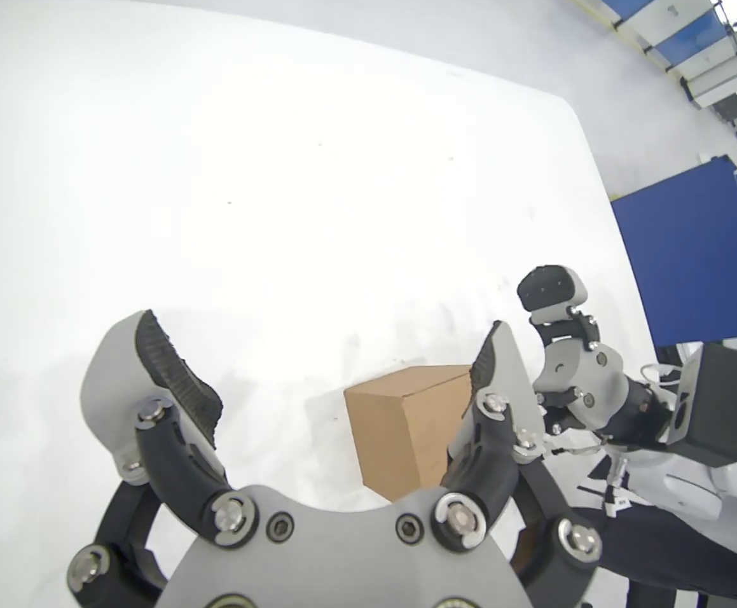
What's the camera depth reading for point (261, 137) in centimetres?
25.8
Give me the difference in range between point (201, 170) and point (486, 593), the first being farther. Report lengths in centimetres.
17.8
How much larger is the depth of point (318, 251) than that of point (175, 215) in centimetres?
5.4
In this picture, how far from the camera is point (314, 442) in centimetres?
22.8
How far back from the lens is point (346, 498) in centimetres?
23.2
Judging from the image, how far is point (346, 498) from point (175, 215) in centimetres?
25.2
